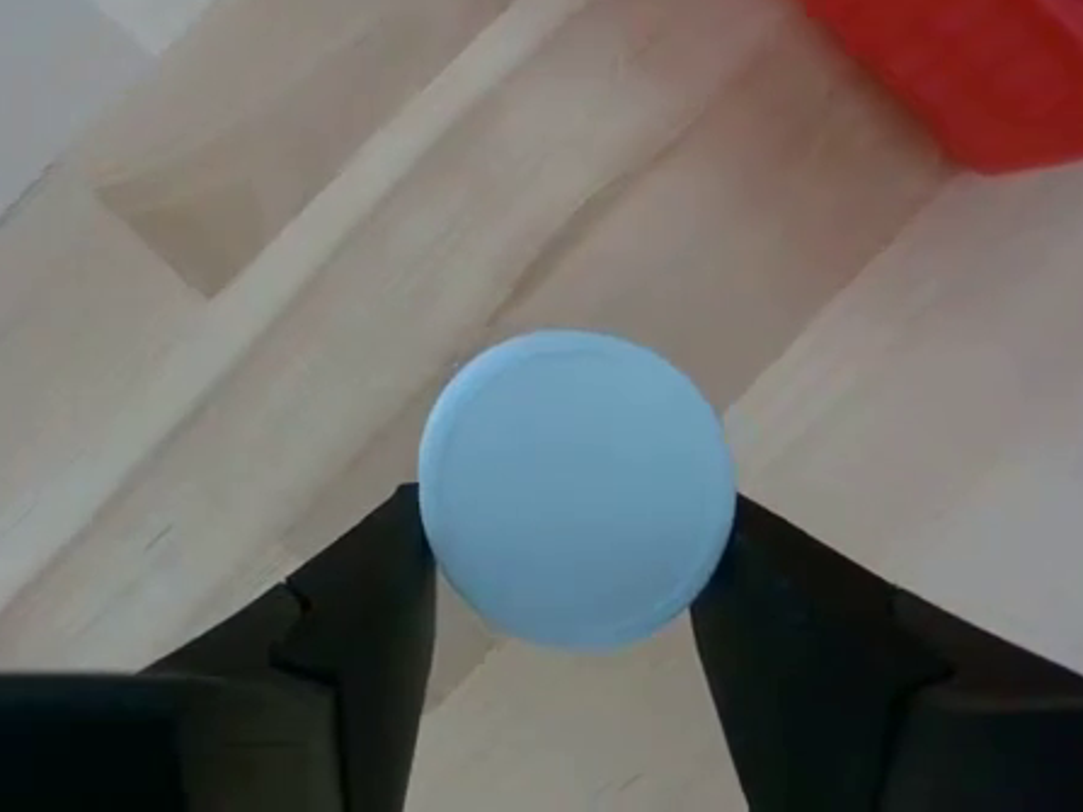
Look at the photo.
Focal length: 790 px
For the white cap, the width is three centimetres.
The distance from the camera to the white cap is eight centimetres.
